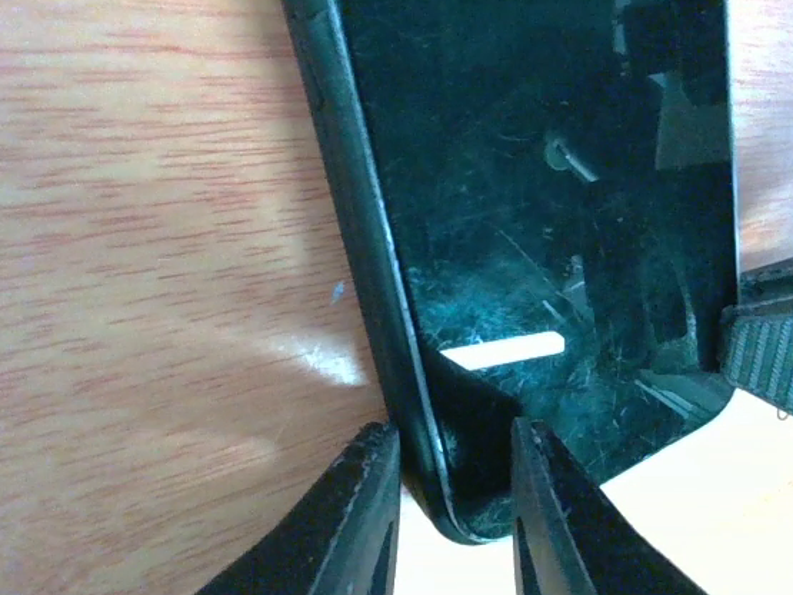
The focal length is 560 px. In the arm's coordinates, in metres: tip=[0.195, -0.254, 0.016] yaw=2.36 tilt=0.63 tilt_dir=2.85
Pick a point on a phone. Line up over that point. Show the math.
Phone: at (516, 73)
Where the gripper would land: (456, 452)
Offset right in the picture ≈ 0.009 m
Offset up in the picture ≈ 0.063 m
Picture right, in the arm's axes = (cos(yaw), sin(yaw)) = (cos(2.36), sin(2.36)) = (-0.710, 0.704)
Picture up, in the arm's axes = (-sin(yaw), cos(yaw)) = (-0.704, -0.710)
Move = offset right · picture right + offset up · picture up = 0.009 · (-0.710, 0.704) + 0.063 · (-0.704, -0.710) = (-0.051, -0.038) m
Target = tip + move = (0.195, -0.254) + (-0.051, -0.038) = (0.144, -0.292) m
Distance to move = √((-0.051)² + (-0.038)²) = 0.064 m
Lined up before moving (within 0.02 m)? 0.064 ≥ 0.02, so no
